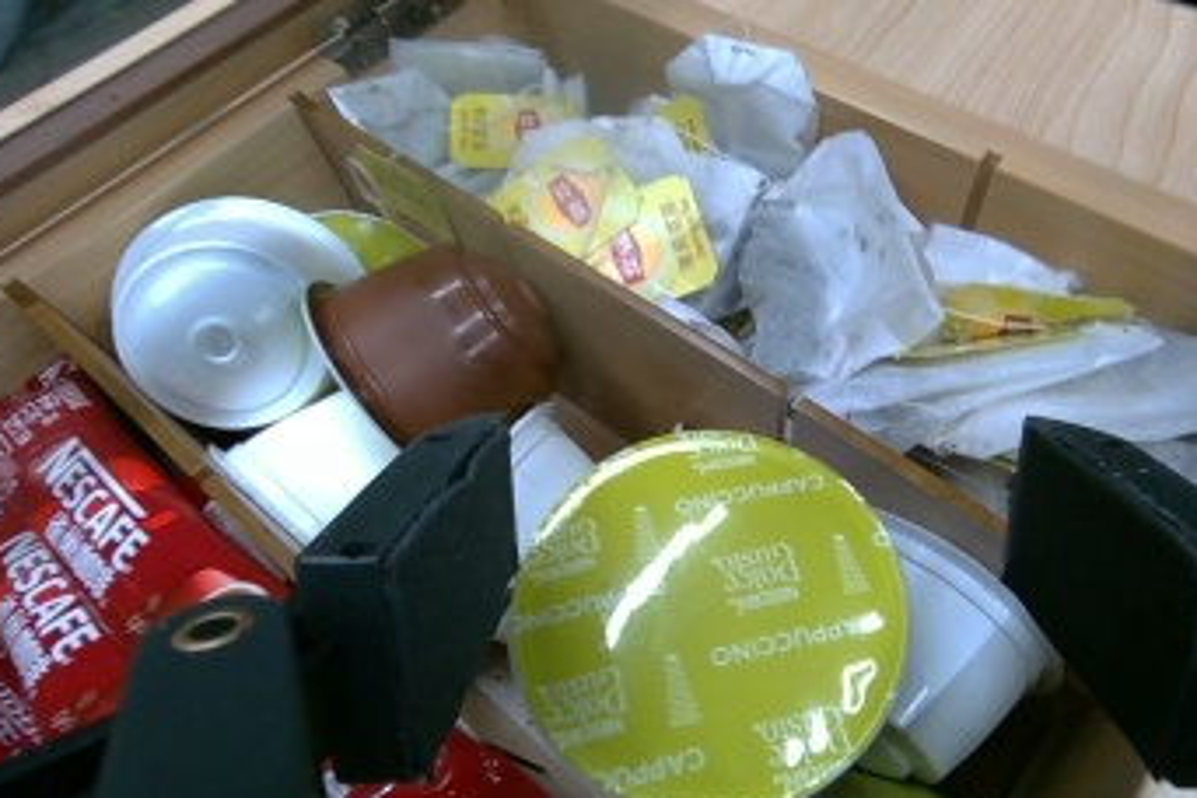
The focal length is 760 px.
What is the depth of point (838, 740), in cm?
9.1
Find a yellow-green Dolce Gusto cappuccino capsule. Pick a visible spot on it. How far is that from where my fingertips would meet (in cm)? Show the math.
Where the fingertips would meet: at (754, 470), depth ≈ 11.4 cm
Yellow-green Dolce Gusto cappuccino capsule: at (708, 645), depth ≈ 9.7 cm
Ahead = object depth − fingertip depth = 9.7 − 11.4 = -1.7 cm
Right of the fingertips ≈ -0.7 cm
Down from the fingertips ≈ 2.1 cm
Total distance = √(ahead² + right² + down²) = √((-1.7)² + (-0.7)² + 2.1²) = 2.8 cm
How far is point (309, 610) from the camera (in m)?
0.06
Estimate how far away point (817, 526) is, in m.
0.10
